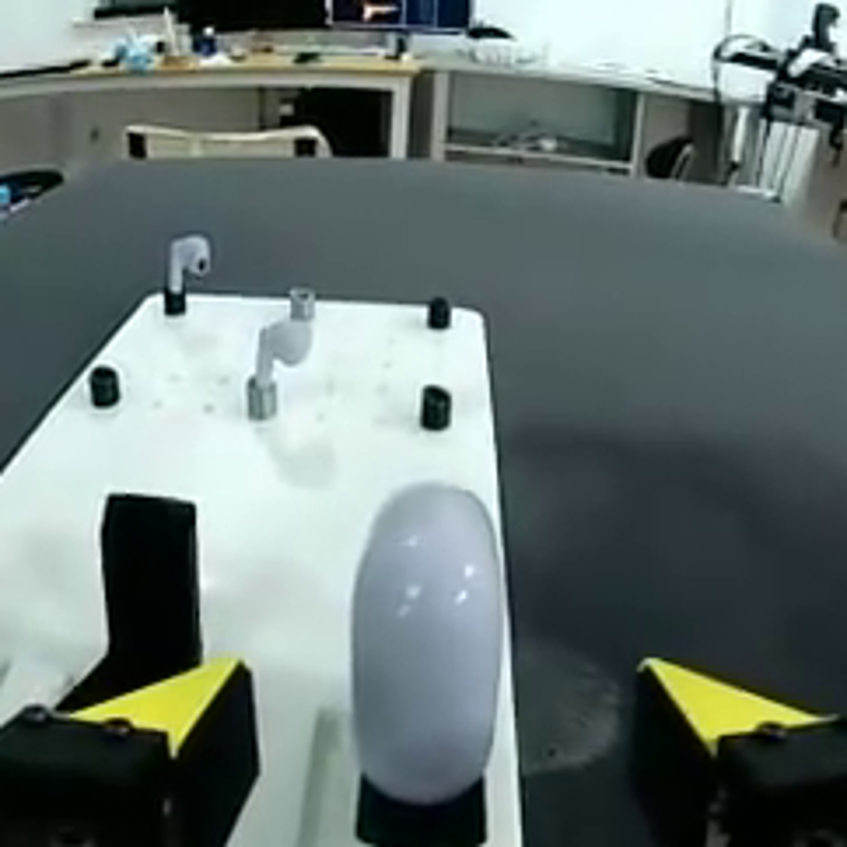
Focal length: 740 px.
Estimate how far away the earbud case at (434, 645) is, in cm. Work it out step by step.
Physical span ≈ 2.2 cm
Edges: (351, 645), (502, 645)
Span in the image = 502 − 351 = 151 px
Distance from the camera = focal length × physical span / span in the image = 740 × 2.2 / 151 = 10.8 cm
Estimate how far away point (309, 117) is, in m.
2.270
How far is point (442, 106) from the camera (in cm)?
232.4
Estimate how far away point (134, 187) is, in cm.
54.5
